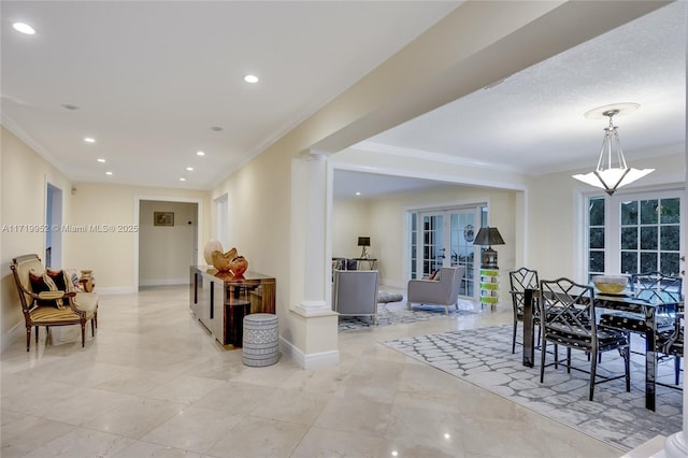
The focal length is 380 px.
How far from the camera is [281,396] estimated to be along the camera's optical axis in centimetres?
306

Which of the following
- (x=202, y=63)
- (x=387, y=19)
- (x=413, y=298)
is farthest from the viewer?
(x=413, y=298)

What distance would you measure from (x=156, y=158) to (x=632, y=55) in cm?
584

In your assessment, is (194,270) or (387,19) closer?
(387,19)

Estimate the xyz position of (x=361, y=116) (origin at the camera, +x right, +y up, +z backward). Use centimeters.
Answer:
(13, 81, -278)

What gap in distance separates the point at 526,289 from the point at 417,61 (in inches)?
103

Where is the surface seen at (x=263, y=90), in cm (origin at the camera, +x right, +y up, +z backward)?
(-66, 114, -316)

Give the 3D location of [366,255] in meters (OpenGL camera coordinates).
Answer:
(0.63, -0.76, -11.01)

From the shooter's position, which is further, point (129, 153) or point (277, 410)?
point (129, 153)

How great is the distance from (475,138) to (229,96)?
117 inches

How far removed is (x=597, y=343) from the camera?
3.04 m

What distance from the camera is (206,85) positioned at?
3.06 m

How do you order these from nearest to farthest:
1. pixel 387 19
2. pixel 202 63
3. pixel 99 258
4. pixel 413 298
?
pixel 387 19 → pixel 202 63 → pixel 413 298 → pixel 99 258

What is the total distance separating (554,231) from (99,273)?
29.5 feet

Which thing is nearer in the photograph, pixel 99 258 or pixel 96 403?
pixel 96 403

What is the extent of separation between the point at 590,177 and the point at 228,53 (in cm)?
388

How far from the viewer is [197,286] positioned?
579 centimetres

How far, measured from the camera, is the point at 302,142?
377cm

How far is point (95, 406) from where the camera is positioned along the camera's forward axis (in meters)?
2.84

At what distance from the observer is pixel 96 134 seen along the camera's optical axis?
4.58m

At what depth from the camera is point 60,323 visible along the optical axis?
4258mm

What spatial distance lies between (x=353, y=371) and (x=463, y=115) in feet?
9.03

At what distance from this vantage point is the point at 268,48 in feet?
8.10
